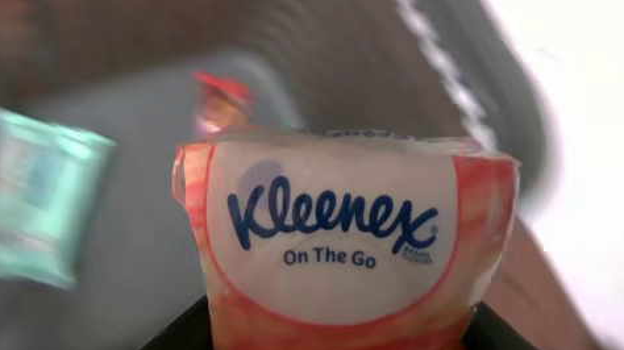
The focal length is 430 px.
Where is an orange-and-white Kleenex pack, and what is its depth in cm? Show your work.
Position in the image: (333, 242)
Edges: (200, 256), (500, 256)
Span in pixels = 500 - 200 = 300 px
Actual span ≈ 4.9 cm
Depth = focal length · actual span / span in pixels = 430 · 4.9 / 300 = 7.0 cm
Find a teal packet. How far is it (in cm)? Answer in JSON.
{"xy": [20, 191], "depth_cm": 33.2}
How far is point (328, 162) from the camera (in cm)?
6.5
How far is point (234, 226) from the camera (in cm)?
6.6
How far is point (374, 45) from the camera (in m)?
0.36
